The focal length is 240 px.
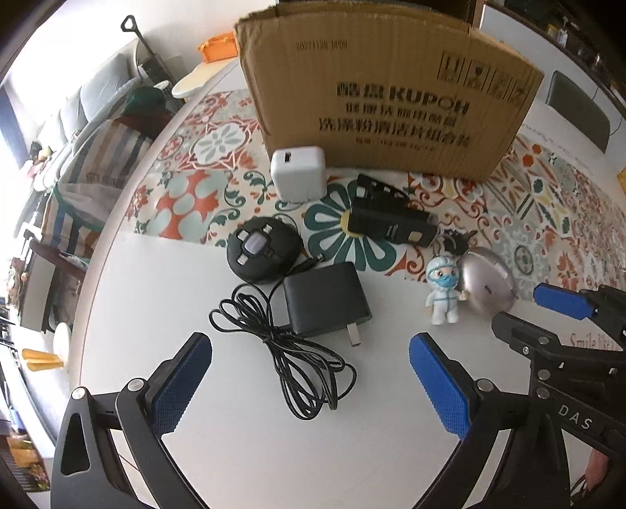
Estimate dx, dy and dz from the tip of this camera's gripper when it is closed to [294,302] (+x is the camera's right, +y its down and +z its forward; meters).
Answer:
(-0.010, -0.011, 0.028)

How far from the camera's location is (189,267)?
207 millimetres

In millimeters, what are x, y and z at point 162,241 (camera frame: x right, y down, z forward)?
(-159, -27, 222)

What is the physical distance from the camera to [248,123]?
0.903ft

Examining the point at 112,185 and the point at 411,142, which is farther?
the point at 112,185

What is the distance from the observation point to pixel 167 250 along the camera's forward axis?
0.710 ft

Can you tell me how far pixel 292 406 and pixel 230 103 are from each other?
0.404 metres

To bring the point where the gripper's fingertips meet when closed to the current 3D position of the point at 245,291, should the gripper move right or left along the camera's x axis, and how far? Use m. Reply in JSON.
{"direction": "left", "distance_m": 0.053}

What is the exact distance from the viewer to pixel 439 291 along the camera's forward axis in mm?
160

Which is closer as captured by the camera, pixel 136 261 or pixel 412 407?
pixel 412 407

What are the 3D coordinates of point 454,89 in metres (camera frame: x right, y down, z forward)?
(0.105, -0.129, 0.116)

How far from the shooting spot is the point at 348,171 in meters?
0.226

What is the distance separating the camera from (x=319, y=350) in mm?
157

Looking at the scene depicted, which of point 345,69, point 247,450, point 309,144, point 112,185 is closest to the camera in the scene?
point 345,69

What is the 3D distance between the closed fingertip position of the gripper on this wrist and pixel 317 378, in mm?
59

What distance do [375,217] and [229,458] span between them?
230mm

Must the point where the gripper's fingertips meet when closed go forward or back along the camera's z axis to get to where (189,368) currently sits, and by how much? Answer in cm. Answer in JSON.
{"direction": "back", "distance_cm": 4.7}

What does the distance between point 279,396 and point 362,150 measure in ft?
0.717

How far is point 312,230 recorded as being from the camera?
0.207 meters

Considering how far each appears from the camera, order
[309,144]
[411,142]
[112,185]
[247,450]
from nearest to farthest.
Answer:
[247,450]
[411,142]
[309,144]
[112,185]

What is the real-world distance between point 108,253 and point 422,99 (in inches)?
14.62

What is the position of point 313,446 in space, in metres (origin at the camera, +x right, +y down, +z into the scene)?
(0.002, 0.136, 0.145)

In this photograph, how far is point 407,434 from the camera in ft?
0.460

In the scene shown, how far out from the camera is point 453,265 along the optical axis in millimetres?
157

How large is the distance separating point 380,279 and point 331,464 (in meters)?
0.154

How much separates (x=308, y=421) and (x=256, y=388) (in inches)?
1.88

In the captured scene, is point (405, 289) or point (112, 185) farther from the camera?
point (112, 185)
